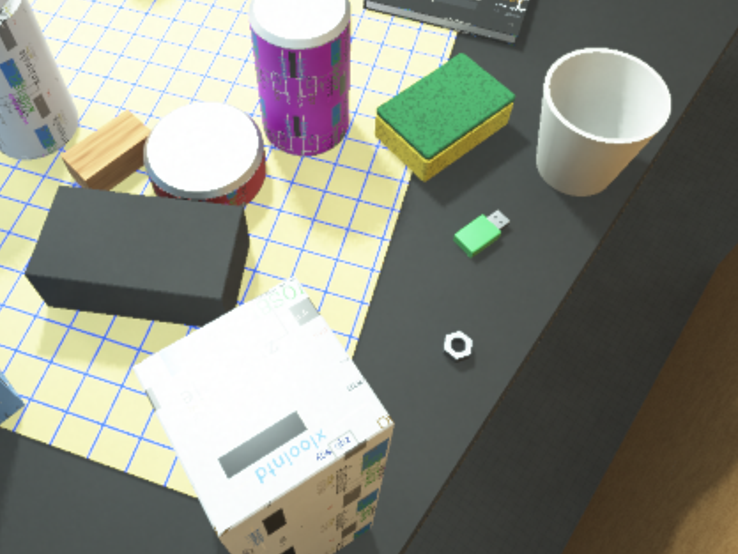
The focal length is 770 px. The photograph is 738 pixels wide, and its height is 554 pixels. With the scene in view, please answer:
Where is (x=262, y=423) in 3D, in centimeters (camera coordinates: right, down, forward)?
(-3.7, 4.9, 26.7)

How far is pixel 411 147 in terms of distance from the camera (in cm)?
53.9

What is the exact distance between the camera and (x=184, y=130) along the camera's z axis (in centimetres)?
52.8

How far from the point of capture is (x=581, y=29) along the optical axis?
2.082 feet

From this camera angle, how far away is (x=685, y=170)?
4.812ft

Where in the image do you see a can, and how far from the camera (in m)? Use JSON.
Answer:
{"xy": [303, 62], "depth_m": 0.468}

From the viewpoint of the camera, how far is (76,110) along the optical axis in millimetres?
562

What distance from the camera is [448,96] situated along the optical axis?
55.2 cm

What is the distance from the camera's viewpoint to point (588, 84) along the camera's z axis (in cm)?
54.0

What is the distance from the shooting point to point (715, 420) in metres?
0.768
